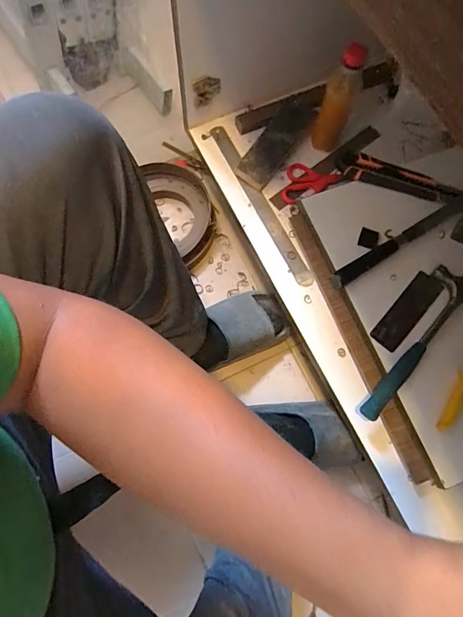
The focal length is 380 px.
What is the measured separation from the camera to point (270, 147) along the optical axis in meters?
0.670

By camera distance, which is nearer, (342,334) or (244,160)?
(342,334)

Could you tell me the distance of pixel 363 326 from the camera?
57.2 cm

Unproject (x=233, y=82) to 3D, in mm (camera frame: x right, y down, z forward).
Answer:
(3, -383, 663)

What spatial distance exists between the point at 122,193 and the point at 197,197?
44.9 centimetres

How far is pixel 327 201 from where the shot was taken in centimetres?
62.5

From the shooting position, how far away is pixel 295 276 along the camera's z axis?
636 millimetres

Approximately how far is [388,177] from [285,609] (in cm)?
63.4

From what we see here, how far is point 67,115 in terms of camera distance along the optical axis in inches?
12.50

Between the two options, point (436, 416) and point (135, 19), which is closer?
point (436, 416)

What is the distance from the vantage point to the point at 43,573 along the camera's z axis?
311 millimetres

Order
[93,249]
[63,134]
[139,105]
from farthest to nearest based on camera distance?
[139,105]
[93,249]
[63,134]

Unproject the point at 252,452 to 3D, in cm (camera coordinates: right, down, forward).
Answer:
(1.1, 7.5, 19.7)

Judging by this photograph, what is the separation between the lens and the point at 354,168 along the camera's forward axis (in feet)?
2.072

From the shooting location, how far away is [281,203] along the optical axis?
67.8 centimetres

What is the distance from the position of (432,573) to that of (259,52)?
70.0 centimetres

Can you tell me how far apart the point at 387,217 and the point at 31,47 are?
0.851 m

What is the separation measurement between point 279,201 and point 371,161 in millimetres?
157

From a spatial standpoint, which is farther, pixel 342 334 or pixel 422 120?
pixel 422 120

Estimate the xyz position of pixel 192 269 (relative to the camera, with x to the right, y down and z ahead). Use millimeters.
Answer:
(-80, -80, 792)

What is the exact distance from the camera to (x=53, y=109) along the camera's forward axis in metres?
0.315

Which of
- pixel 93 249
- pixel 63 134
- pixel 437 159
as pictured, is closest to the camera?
pixel 63 134

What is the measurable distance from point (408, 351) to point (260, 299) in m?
0.268
